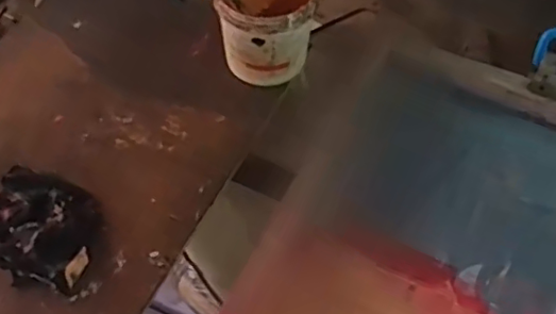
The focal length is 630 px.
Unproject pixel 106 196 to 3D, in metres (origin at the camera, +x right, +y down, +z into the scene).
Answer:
(-0.202, 0.046, 0.741)

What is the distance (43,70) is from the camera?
851mm

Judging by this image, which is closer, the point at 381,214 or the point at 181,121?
the point at 381,214

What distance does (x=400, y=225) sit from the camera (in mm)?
718

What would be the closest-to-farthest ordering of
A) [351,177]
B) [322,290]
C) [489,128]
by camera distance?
[322,290], [351,177], [489,128]

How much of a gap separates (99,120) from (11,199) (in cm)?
15.6

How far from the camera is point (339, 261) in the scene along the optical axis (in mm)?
682

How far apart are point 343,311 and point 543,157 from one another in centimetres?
32.6

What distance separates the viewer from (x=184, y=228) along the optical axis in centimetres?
72.2

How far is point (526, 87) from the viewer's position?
0.807m

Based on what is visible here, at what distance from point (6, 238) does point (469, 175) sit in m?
0.539

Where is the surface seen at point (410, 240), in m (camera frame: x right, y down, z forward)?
(0.148, 0.093, 0.711)

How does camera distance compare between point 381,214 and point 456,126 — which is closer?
point 381,214

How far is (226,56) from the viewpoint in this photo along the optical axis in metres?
0.838

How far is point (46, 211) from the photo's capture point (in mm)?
703

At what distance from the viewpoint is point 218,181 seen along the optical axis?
75.6 cm

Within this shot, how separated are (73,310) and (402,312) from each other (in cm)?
34.6

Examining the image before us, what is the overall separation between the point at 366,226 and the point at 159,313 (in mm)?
784

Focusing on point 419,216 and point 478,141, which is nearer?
point 419,216

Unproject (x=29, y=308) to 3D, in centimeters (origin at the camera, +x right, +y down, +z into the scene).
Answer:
(-26.0, 15.8, 65.4)

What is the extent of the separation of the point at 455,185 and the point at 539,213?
0.316 feet

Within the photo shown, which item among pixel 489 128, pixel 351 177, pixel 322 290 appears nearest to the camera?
pixel 322 290

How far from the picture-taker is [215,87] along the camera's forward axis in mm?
857
